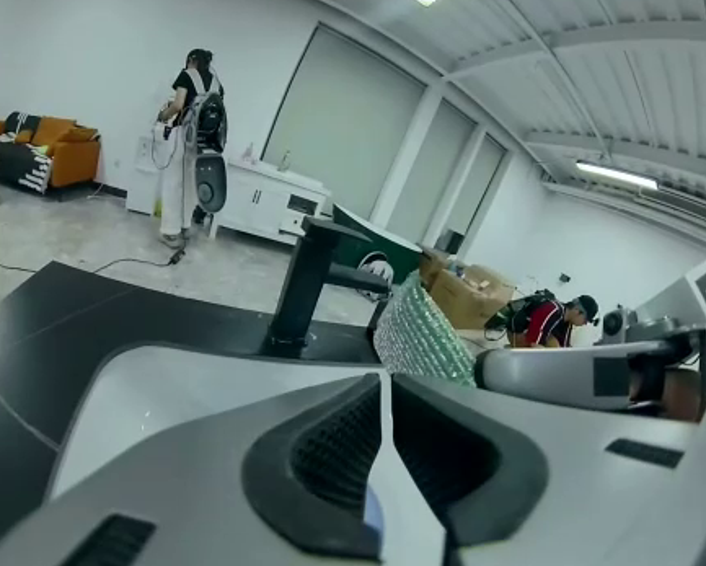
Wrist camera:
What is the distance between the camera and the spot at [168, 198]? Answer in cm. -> Around 165.2 cm
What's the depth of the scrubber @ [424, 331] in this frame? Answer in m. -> Around 0.123 m
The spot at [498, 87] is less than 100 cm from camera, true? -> No
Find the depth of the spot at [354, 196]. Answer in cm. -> Around 300.0 cm
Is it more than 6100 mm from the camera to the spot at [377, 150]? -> No
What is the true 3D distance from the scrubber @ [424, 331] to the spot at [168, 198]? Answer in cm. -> Around 223.6 cm
